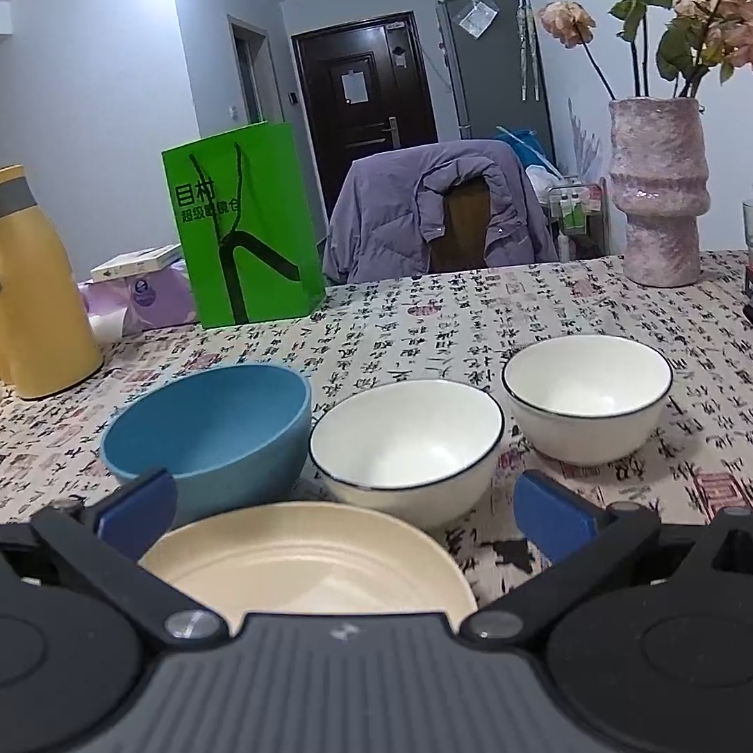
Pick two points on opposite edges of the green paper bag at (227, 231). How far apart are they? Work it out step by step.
Real size ≈ 19.5 cm
Endpoints: (181, 242), (310, 213)
Size in pixels = sqrt((310 - 181)^2 + (242 - 213)^2) = 132 px
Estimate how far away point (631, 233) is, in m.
0.60
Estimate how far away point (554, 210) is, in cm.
194.1
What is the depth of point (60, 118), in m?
2.84
